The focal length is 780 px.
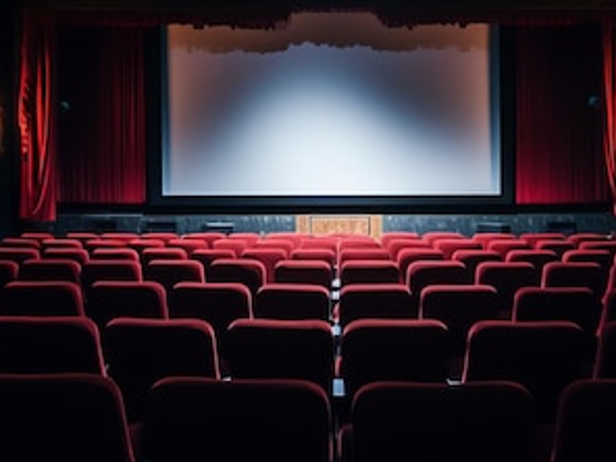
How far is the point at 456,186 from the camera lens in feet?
38.3

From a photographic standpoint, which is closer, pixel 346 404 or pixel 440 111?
pixel 346 404

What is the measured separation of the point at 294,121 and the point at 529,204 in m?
3.80

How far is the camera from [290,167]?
38.1ft

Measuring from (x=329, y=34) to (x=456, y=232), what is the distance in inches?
138

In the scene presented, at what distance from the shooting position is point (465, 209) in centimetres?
1161

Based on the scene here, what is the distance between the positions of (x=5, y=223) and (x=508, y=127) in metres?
7.55

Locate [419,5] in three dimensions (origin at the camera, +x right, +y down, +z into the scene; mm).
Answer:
(1599, -3241, 10893)

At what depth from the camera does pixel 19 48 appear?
11.1 meters

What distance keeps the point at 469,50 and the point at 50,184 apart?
6.51 meters

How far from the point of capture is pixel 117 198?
11940mm

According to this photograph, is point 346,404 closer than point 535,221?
Yes

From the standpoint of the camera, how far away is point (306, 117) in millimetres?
11527

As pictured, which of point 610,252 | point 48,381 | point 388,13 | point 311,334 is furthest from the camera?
point 388,13

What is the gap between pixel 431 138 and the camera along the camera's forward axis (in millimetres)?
11563

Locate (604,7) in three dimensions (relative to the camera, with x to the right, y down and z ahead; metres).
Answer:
(4.24, -3.20, 10.75)

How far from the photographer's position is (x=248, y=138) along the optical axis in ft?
38.2

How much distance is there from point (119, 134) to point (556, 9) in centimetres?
671

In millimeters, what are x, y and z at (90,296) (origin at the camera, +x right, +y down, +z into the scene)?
(-1150, 343, 4190)

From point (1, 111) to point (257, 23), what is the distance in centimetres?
382

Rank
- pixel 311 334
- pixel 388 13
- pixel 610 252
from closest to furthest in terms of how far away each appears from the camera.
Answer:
pixel 311 334
pixel 610 252
pixel 388 13

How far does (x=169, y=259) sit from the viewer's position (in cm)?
593

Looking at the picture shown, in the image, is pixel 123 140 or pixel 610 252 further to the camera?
pixel 123 140
